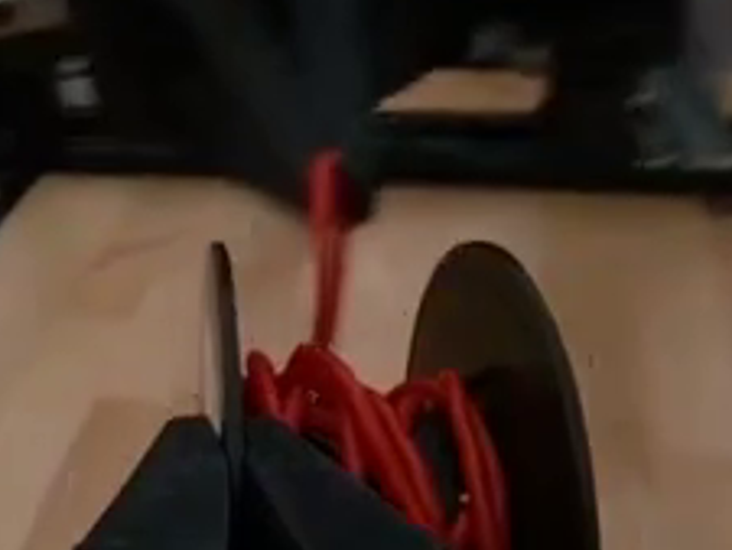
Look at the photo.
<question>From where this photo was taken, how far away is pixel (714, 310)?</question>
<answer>roughly 57.9 centimetres</answer>
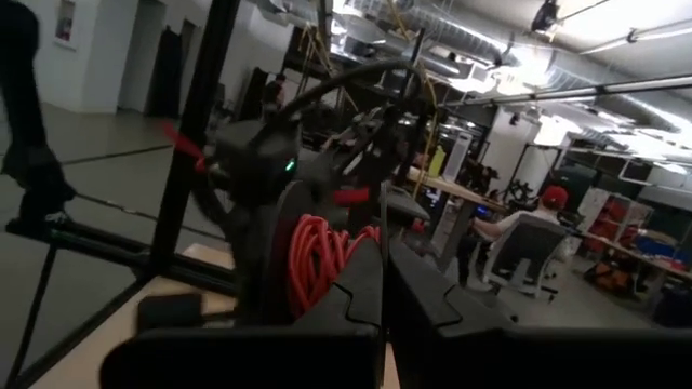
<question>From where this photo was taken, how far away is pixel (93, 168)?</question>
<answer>roughly 328.8 centimetres</answer>
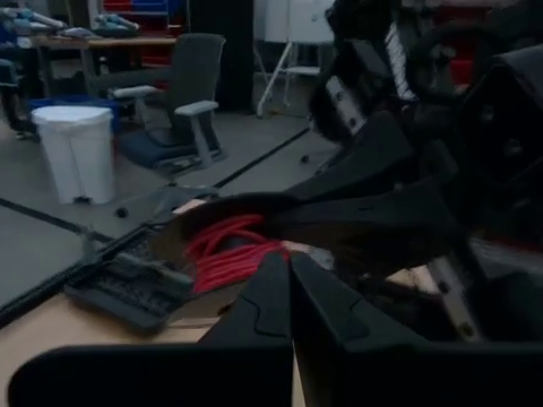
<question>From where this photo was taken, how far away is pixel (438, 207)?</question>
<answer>roughly 16.1 centimetres</answer>
